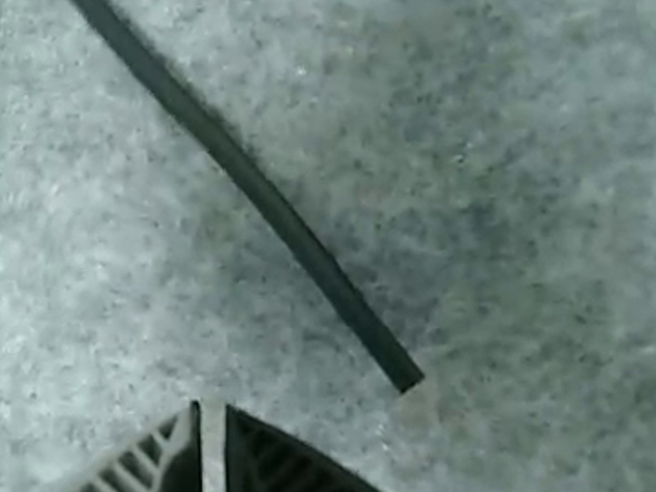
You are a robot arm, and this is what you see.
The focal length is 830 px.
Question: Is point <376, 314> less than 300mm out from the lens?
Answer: Yes.

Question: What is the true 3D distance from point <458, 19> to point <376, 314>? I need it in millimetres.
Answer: 47mm.

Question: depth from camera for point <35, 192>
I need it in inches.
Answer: 5.5in.

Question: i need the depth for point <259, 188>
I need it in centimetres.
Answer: 13.4cm.

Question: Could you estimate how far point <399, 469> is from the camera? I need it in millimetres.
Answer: 138mm.

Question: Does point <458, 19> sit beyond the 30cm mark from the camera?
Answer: No.

